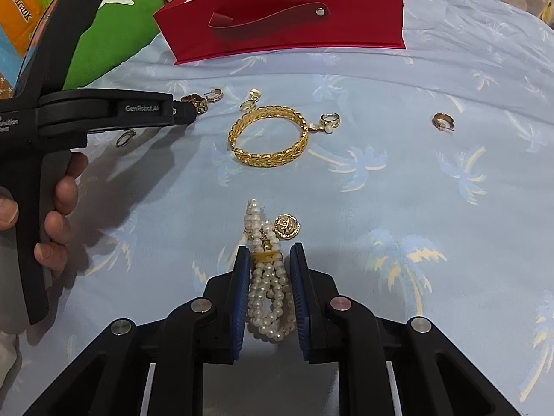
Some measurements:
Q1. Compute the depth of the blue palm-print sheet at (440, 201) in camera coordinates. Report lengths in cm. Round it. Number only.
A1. 13

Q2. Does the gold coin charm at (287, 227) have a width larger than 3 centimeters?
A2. no

